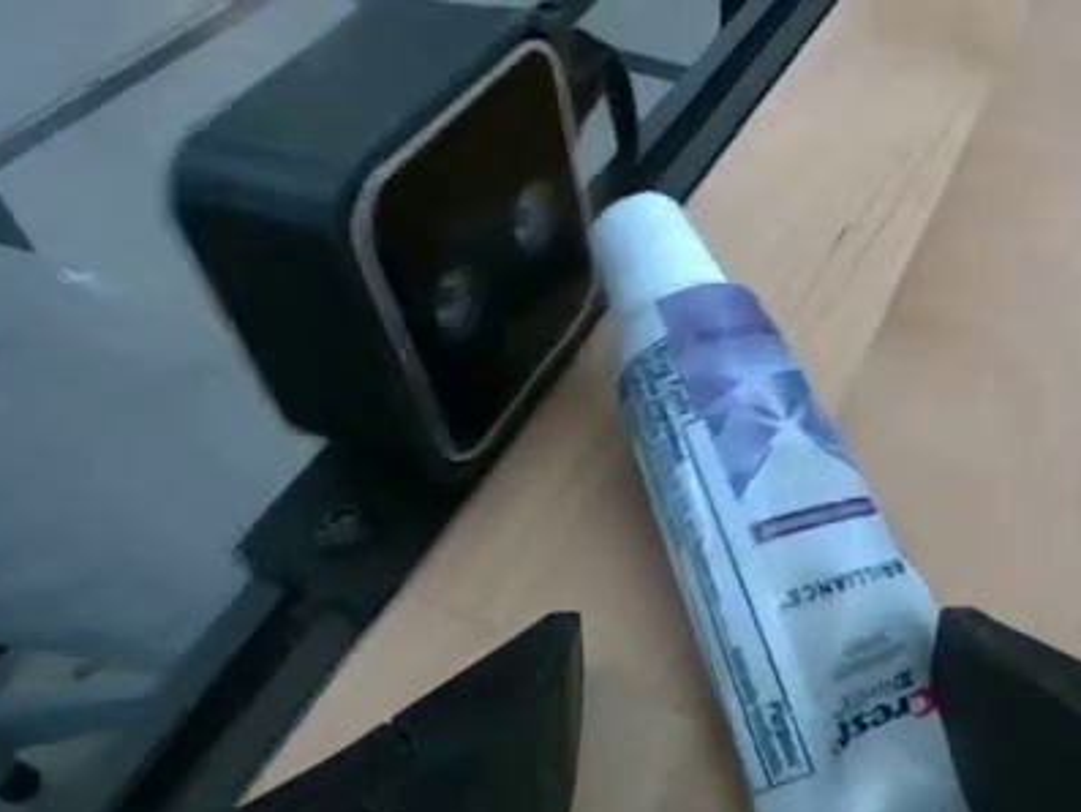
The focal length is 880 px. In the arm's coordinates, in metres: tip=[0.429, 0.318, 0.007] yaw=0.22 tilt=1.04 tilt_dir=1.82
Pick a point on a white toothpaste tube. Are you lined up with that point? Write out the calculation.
White toothpaste tube: at (755, 576)
Where the gripper would land, going straight down: (755, 647)
Gap right in the picture ≈ -0.001 m
Gap up in the picture ≈ 0.001 m
Picture right, in the arm's axes = (cos(yaw), sin(yaw)) = (cos(0.22), sin(0.22)) = (0.976, 0.218)
Picture up, in the arm's axes = (-sin(yaw), cos(yaw)) = (-0.218, 0.976)
Move = gap right · picture right + gap up · picture up = -0.001 · (0.976, 0.218) + 0.001 · (-0.218, 0.976) = (-0.001, 0.001) m
New position = tip + move = (0.429, 0.318) + (-0.001, 0.001) = (0.428, 0.319) m
Distance to move = √((-0.001)² + 0.001²) = 0.001 m
Lined up (within 0.02 m)? 0.001 < 0.02, so yes
